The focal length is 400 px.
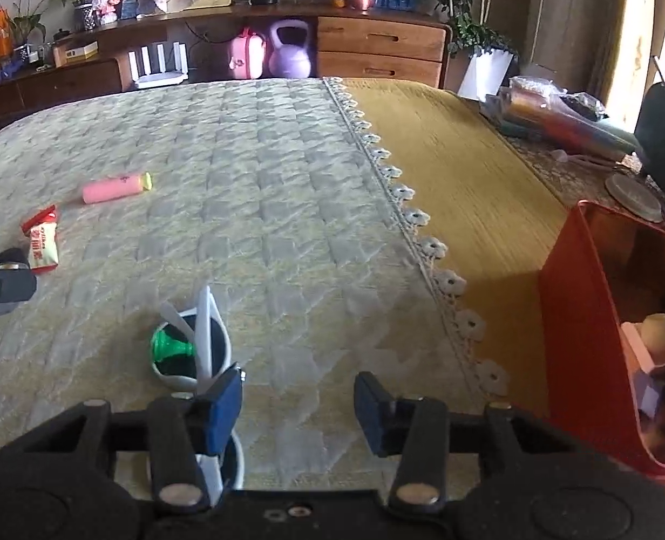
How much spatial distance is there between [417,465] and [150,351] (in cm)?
16.9

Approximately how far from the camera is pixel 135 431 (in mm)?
75

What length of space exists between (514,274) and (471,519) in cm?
23.9

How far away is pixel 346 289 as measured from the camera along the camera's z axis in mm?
237

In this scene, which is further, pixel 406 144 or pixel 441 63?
pixel 441 63

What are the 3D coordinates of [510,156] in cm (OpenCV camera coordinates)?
(19.9, -12.6, 40.4)

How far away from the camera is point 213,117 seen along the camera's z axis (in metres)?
0.42

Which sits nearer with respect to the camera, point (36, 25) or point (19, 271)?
point (19, 271)

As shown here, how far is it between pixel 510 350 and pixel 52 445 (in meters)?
0.22

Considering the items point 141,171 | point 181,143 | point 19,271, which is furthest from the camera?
point 181,143

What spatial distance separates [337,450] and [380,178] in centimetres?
23.5

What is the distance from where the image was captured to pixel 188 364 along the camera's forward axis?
0.18m

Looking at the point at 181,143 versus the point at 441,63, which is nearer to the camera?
the point at 181,143

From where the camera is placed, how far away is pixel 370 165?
35.2 centimetres

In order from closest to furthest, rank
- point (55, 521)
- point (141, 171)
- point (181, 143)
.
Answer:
point (55, 521) → point (141, 171) → point (181, 143)

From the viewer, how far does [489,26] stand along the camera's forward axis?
1409mm

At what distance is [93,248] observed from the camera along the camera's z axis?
251mm

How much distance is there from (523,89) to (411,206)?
0.33 meters

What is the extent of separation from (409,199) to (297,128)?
16.0 cm

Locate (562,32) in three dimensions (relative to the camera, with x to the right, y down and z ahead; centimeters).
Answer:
(94.5, -95.8, 121.7)

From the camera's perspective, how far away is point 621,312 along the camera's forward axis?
0.23 meters

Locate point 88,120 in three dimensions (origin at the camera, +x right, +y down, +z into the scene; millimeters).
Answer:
(-314, -201, 430)

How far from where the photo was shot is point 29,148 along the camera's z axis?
1.246ft
